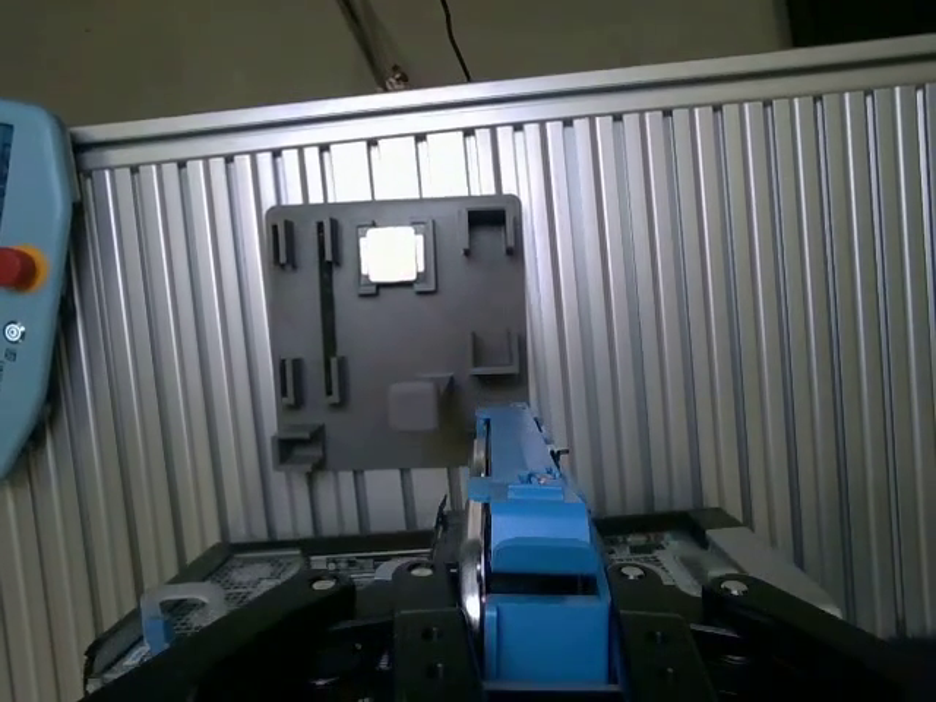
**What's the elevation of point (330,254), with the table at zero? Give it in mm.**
30mm.

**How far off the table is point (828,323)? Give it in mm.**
0mm.

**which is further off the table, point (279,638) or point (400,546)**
Point (279,638).

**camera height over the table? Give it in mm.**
467mm.

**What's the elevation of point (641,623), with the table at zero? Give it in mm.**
383mm.

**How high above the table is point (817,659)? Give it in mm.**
382mm.

